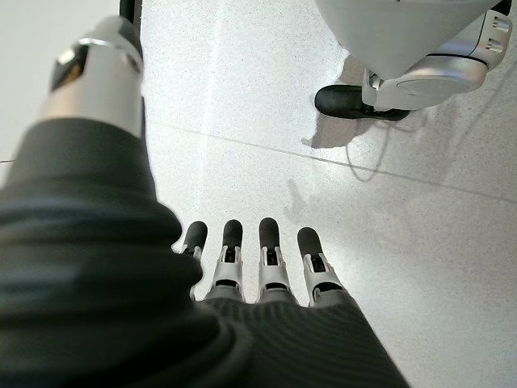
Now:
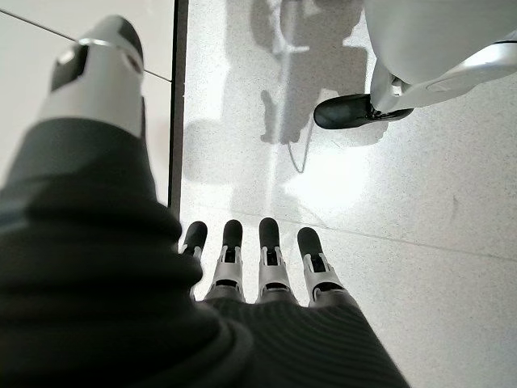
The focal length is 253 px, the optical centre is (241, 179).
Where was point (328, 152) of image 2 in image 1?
[261, 67]
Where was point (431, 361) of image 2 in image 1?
[335, 261]
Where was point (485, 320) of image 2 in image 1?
[385, 226]
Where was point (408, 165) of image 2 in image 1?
[326, 79]
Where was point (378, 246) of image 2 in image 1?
[297, 155]
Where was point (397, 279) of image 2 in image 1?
[310, 185]
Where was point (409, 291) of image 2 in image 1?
[319, 196]
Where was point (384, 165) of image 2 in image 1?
[307, 79]
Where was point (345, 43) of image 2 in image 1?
out of view
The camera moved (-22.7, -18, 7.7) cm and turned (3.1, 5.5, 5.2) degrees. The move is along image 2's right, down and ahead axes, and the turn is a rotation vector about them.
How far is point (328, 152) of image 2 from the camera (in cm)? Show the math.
In image 1: (261, 67)
Lens distortion: small
Without the rotation = (261, 67) rotated by (-3.1, -5.5, -5.2) degrees = (227, 83)
Parallax in x = 227 − 328 = -101 px
Pixels from centre = 227 − 241 = -14 px
Depth = (focal length × move right − pixels from centre × move ahead) ÷ parallax = (253 × (-22.7) − (-14) × 7.7) ÷ (-101) = (-5743.1 − (-107.8)) ÷ (-101) = -5635.3 ÷ (-101) = 55.8 cm
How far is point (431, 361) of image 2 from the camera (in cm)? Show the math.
In image 1: (335, 261)
Lens distortion: too large to triangulate
Depth ≈ 58.0 cm
